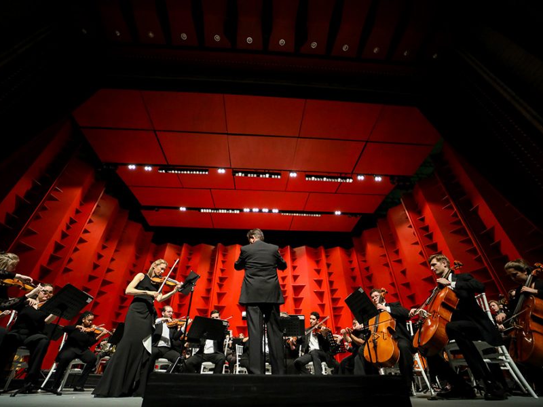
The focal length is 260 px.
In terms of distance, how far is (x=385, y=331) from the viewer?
3.86 metres

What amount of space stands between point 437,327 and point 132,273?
8.01m

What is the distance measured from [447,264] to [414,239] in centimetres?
401

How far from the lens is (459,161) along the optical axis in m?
5.66

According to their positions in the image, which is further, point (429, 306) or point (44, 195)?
point (44, 195)

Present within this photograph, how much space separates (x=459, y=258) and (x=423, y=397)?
3377mm

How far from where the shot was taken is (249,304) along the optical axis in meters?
2.64

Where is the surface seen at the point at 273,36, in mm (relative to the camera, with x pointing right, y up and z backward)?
(22, 2599, -4103)

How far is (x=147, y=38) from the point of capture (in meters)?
4.09

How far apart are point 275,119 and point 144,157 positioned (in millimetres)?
3353

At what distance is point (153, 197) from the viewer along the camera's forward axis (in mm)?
7738

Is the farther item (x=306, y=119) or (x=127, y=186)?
(x=127, y=186)

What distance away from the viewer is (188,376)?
1.46 meters

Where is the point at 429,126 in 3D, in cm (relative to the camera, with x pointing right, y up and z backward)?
(325, 159, -551)

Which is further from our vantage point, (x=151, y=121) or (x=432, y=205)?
(x=432, y=205)

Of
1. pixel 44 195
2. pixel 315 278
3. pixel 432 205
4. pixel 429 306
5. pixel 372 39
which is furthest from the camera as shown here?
pixel 315 278

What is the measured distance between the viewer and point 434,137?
579 cm

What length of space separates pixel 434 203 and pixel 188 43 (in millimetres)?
6257

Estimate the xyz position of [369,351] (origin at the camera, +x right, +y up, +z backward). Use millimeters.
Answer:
(1466, -2223, -3978)

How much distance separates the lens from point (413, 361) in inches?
150

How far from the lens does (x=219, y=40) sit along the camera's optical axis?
13.5 feet

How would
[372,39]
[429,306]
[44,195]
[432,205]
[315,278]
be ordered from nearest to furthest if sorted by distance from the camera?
[429,306] < [372,39] < [44,195] < [432,205] < [315,278]

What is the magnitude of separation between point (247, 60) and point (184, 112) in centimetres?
166
